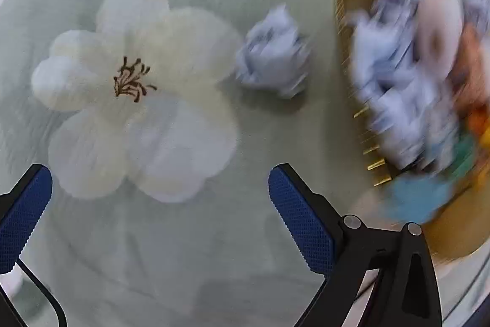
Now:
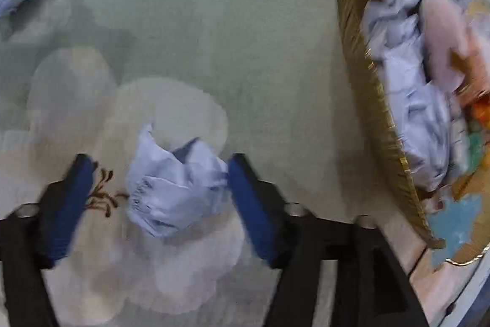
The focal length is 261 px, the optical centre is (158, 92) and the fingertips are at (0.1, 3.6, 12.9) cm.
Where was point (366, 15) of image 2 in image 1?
[375, 2]
